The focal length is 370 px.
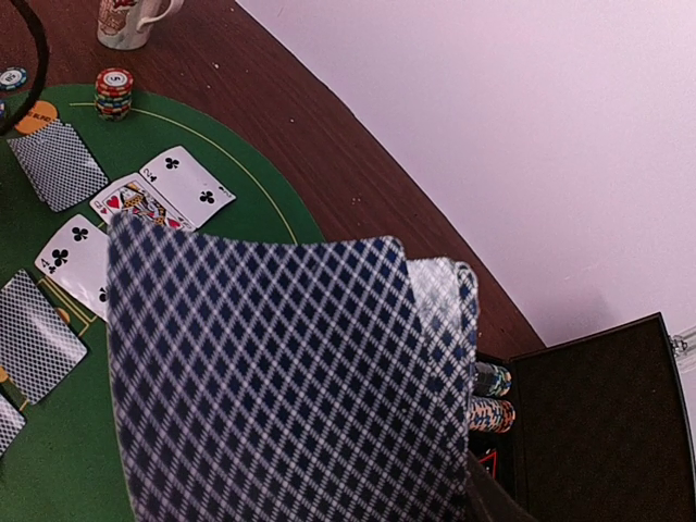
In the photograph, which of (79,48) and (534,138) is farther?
(534,138)

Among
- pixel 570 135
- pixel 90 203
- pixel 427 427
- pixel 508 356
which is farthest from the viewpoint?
pixel 508 356

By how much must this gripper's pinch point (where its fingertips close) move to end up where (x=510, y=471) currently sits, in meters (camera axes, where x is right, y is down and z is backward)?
(0.176, 0.186, -0.251)

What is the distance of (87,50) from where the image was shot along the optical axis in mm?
327

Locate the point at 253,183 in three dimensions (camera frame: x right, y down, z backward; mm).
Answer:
(-106, -80, -380)

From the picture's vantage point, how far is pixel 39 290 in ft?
0.681

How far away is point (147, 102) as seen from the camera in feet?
1.132

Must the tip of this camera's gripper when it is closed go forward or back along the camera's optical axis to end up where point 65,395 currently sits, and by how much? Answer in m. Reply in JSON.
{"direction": "forward", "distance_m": 0.097}

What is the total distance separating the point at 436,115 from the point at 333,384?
525mm

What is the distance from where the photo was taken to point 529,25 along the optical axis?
1.261 feet

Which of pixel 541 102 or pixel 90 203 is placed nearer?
pixel 90 203

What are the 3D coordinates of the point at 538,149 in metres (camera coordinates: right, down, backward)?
(0.261, -0.152, -0.459)

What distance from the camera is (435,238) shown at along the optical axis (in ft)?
1.728

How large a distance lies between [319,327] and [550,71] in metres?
0.502

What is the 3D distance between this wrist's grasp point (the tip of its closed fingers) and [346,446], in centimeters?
3.9

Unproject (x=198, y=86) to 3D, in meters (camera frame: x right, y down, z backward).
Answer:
(-0.196, -0.217, -0.405)

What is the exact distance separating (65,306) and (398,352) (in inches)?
10.55

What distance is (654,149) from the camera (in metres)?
0.364

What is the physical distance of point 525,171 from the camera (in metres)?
0.482

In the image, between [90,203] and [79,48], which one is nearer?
[90,203]

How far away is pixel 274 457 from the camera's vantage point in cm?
5.4

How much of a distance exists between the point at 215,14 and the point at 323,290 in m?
0.657

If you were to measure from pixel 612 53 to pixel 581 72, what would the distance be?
2.10 inches

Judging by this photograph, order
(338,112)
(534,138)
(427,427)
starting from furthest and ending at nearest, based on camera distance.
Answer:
(338,112)
(534,138)
(427,427)

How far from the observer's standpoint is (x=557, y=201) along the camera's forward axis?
1.559ft

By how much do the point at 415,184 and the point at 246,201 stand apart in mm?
299

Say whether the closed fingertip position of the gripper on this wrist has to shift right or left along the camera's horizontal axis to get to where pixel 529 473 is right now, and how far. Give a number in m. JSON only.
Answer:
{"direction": "right", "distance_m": 0.201}
